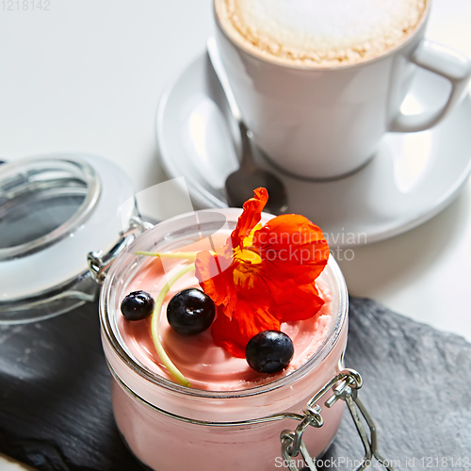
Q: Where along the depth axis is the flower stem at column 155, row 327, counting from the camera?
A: It's about 0.286 meters away.
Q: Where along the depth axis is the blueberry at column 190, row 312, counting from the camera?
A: It's about 0.277 meters away.
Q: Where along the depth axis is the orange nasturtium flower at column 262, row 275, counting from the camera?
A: It's about 0.278 meters away.
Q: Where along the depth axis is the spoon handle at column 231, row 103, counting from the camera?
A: It's about 0.448 meters away.
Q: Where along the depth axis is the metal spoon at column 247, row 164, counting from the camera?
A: It's about 0.421 meters away.
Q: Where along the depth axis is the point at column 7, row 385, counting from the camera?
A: It's about 0.348 meters away.
